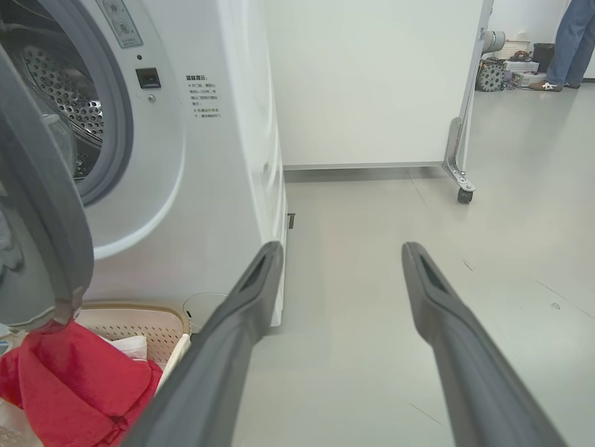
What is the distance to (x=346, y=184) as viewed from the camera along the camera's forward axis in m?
1.003

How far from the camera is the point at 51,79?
2.010 ft

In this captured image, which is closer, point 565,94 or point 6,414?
point 6,414

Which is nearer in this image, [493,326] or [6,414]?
[6,414]

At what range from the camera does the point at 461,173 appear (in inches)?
35.85

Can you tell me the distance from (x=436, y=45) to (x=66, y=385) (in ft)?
3.242

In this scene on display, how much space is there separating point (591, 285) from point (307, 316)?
0.597 metres

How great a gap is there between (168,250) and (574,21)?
274.0cm

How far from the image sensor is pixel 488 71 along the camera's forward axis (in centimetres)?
201.1

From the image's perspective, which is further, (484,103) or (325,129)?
(484,103)

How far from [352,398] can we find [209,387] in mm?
461

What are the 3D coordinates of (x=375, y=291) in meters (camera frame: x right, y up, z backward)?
(0.159, -0.140, -0.616)

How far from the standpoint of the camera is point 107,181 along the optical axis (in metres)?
0.381

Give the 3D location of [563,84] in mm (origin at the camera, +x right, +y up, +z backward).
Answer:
(1930, 1012, -1978)

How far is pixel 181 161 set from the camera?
35.9 centimetres

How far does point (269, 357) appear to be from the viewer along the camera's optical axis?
0.515 m

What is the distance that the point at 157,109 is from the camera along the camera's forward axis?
335 millimetres
